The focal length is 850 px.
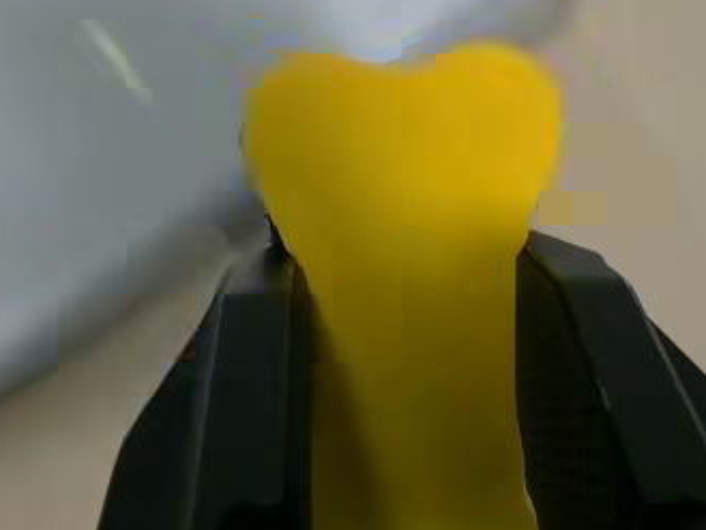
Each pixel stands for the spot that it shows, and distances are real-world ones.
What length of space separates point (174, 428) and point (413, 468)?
3.2cm

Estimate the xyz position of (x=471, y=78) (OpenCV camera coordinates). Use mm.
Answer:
(13, -21, 92)

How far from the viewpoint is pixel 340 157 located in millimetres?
88

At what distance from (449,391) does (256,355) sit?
2.6 centimetres

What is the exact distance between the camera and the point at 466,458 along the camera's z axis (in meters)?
0.091

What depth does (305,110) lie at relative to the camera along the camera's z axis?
0.293 feet

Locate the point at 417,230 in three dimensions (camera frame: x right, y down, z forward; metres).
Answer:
(0.007, -0.004, 0.089)

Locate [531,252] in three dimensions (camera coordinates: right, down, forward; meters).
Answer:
(0.018, -0.001, 0.089)

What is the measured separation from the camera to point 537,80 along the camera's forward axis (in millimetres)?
94

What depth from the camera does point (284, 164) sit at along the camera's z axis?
0.089 m

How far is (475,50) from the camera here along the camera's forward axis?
3.67 inches

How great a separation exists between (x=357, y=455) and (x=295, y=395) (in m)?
0.020

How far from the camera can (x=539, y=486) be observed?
0.282 feet

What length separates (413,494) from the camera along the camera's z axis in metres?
0.091

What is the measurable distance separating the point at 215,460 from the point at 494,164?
45 millimetres

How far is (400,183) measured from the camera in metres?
0.089
